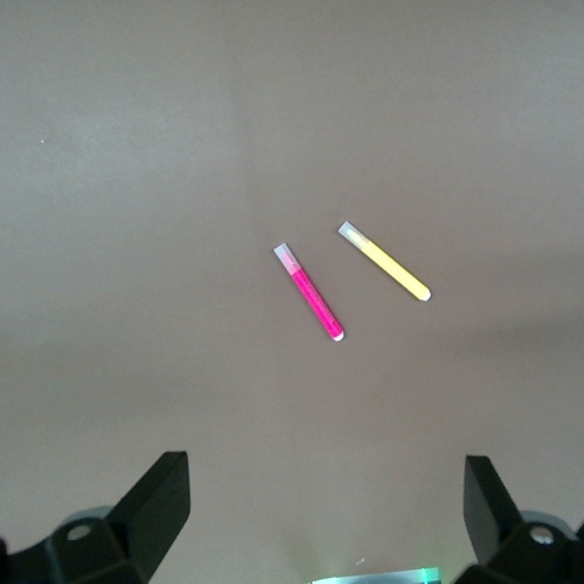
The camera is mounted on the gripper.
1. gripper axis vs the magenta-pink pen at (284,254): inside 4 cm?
No
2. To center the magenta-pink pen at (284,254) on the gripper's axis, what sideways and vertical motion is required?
7.5 cm to the left, 6.0 cm up
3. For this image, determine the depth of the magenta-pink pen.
Roughly 54.4 cm
